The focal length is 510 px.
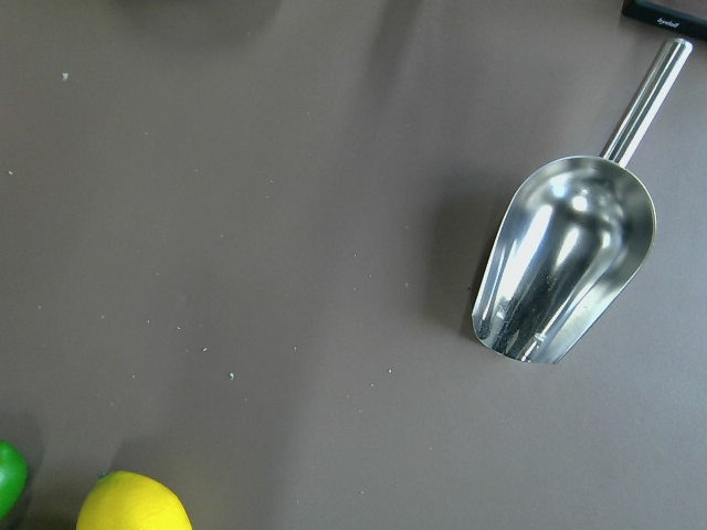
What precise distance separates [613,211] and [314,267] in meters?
0.212

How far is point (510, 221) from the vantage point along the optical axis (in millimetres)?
348

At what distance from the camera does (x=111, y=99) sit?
0.382 m

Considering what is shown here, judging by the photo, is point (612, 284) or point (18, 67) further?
point (18, 67)

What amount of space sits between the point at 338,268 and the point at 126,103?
7.94 inches

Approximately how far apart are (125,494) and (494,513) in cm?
25.1

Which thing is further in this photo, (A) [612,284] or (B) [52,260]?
(B) [52,260]

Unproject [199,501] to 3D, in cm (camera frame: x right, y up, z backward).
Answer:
(-11.0, -17.0, -36.3)

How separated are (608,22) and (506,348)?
0.868 feet

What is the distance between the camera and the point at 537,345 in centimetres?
35.6

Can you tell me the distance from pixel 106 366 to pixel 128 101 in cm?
19.7

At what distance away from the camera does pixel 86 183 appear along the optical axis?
377 mm

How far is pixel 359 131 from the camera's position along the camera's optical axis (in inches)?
15.12

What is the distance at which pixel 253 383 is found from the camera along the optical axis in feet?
1.211

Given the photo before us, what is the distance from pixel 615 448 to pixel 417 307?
6.97 inches

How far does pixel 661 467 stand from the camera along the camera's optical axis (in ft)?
1.216

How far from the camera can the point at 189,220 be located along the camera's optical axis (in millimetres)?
377

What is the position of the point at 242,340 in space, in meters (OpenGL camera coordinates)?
(-0.082, -0.056, -0.371)

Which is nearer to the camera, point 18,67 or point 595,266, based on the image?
point 595,266

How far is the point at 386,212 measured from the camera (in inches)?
14.96

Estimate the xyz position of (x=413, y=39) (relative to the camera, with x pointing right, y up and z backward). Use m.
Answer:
(0.045, 0.172, -0.391)
